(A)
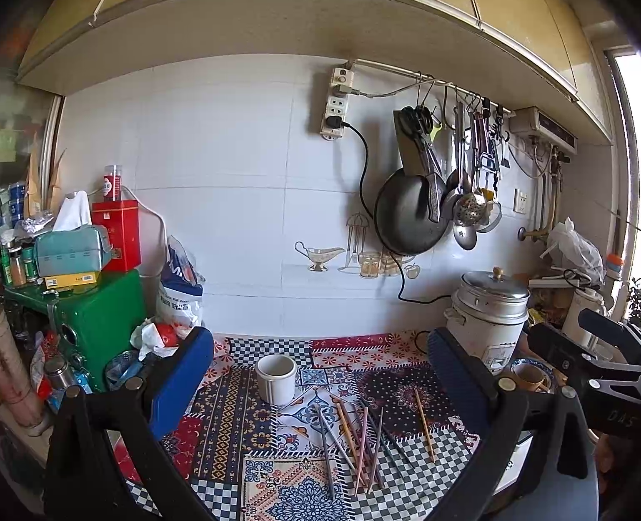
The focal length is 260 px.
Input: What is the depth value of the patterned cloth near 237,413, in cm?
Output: About 47.0 cm.
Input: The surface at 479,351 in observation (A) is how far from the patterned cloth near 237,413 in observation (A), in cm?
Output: About 62.7 cm.
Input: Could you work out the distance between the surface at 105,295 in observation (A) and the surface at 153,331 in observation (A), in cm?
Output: About 14.8 cm.
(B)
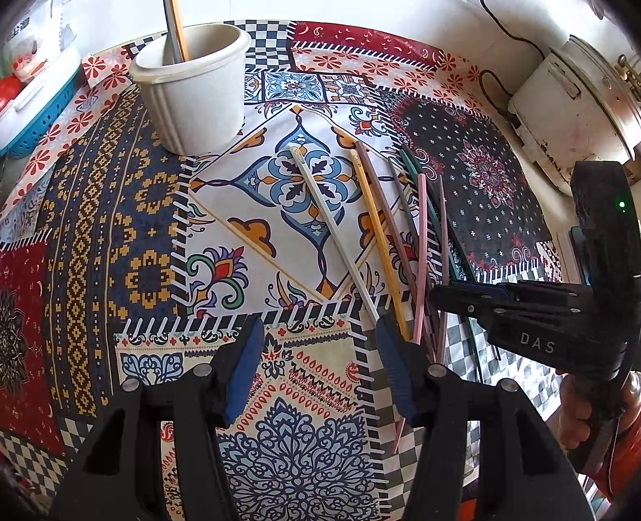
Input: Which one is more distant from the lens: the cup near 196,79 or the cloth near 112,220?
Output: The cloth.
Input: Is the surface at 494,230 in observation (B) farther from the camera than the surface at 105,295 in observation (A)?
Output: No.
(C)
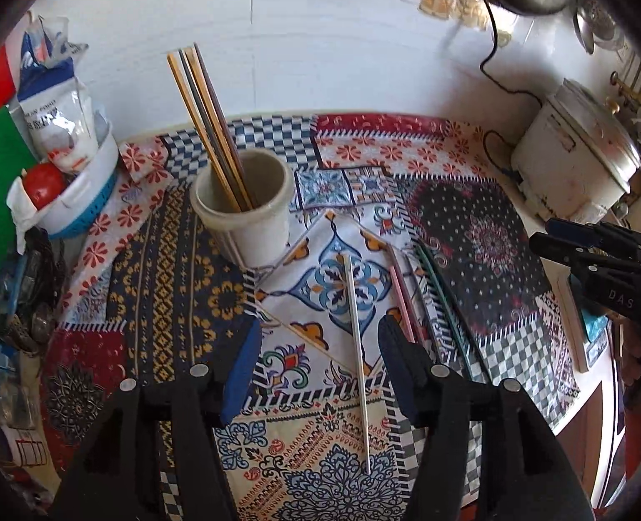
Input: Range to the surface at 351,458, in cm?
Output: About 19.0 cm.
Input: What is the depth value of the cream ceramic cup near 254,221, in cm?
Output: About 19.1 cm.
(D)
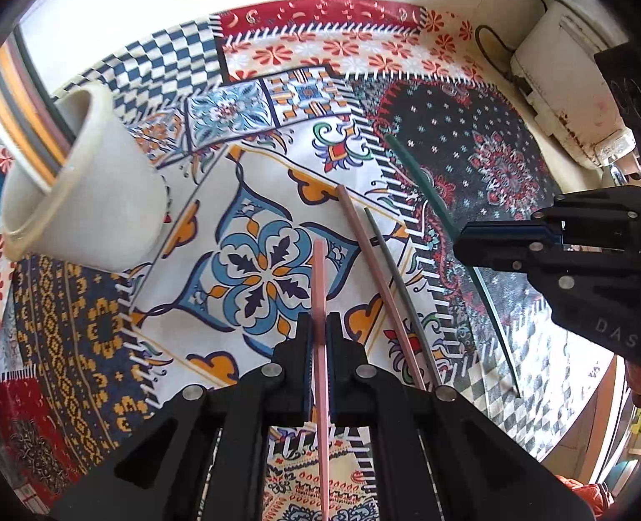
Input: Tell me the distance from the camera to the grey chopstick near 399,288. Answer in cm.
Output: About 15.4 cm.
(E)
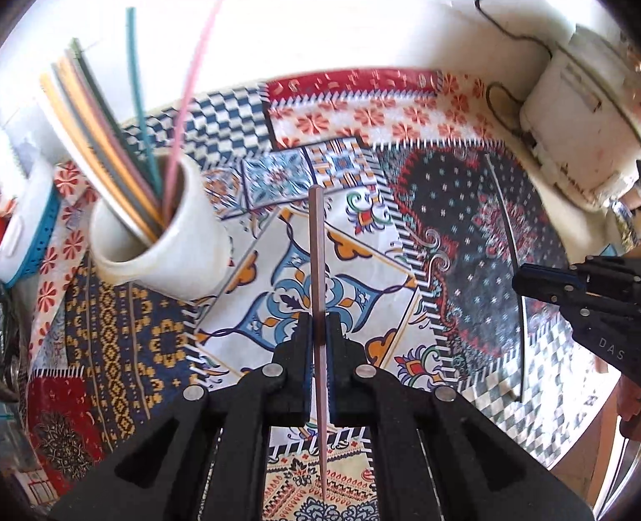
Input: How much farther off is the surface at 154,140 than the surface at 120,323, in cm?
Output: About 7.1 cm.
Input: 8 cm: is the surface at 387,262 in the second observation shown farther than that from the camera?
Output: Yes.
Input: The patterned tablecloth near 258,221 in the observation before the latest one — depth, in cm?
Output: About 15.6 cm.
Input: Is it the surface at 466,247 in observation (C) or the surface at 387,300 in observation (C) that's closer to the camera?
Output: The surface at 387,300 in observation (C).
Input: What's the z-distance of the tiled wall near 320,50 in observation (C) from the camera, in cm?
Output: About 26.2 cm.
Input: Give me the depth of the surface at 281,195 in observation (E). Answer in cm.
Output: About 23.6 cm.
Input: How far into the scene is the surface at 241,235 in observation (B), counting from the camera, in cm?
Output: About 17.7 cm.
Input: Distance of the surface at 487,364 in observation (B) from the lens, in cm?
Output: About 18.4 cm.
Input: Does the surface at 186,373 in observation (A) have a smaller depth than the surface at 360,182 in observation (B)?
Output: Yes.
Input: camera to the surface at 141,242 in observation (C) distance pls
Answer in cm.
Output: About 26.8 cm.
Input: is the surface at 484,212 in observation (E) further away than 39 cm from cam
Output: No.
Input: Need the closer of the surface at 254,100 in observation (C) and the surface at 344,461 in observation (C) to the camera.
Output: The surface at 344,461 in observation (C).
